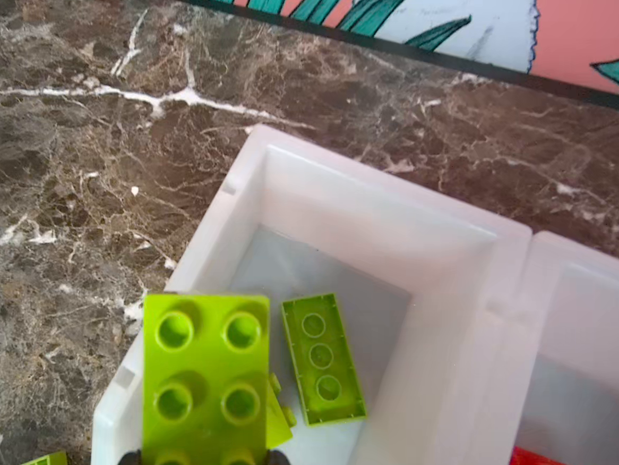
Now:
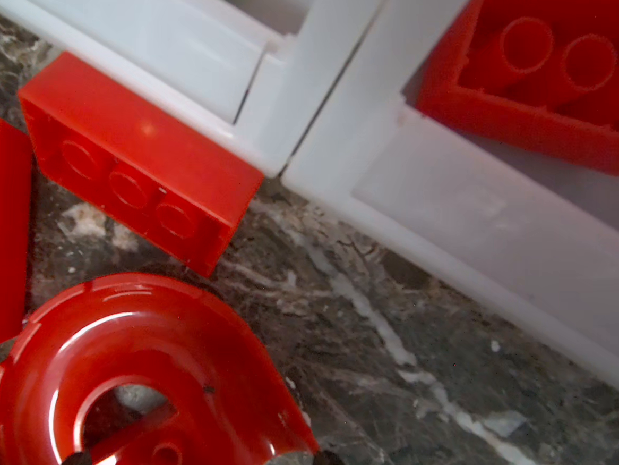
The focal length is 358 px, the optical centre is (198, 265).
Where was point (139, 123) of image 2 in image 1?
out of view
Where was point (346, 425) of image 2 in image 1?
out of view
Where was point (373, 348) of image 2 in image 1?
out of view
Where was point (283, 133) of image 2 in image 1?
out of view
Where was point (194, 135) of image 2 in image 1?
out of view
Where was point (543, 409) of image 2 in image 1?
out of view
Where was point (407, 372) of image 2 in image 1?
out of view
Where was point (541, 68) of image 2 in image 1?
out of view
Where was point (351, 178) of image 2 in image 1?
out of view
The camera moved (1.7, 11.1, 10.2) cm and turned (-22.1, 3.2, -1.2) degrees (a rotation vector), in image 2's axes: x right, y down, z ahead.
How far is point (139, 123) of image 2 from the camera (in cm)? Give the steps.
Same point in image 1: out of view, so can't triangulate
Depth by eye ≈ 9.2 cm
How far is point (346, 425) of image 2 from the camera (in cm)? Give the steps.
Same point in image 1: out of view, so can't triangulate
Depth by eye ≈ 12.3 cm
